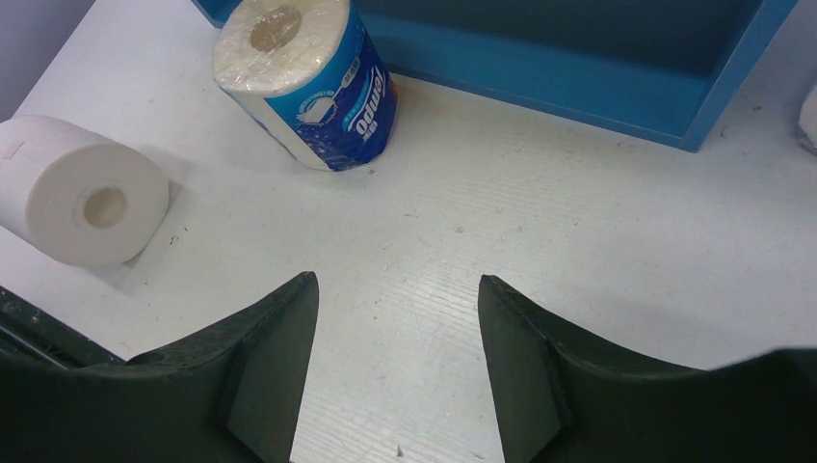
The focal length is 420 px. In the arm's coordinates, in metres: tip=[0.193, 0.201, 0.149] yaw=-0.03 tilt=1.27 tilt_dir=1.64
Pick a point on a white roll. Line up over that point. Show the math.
White roll: pixel (83, 188)
Where the gripper would land: (464, 337)
Error right in the image ≈ -0.286 m
Error up in the image ≈ 0.113 m
Image right, in the arm's axes = (cos(yaw), sin(yaw)) = (cos(-0.03), sin(-0.03)) = (1.000, -0.030)
Image up, in the arm's axes = (-sin(yaw), cos(yaw)) = (0.030, 1.000)
Move = error right × image right + error up × image up = -0.286 × (1.000, -0.030) + 0.113 × (0.030, 1.000) = (-0.283, 0.122) m
Target = tip + move = (0.193, 0.201) + (-0.283, 0.122) = (-0.090, 0.323) m
Length of the move = √((-0.283)² + 0.122²) = 0.308 m
Lined up before the move (within 0.02 m)? 0.308 ≥ 0.02, so no
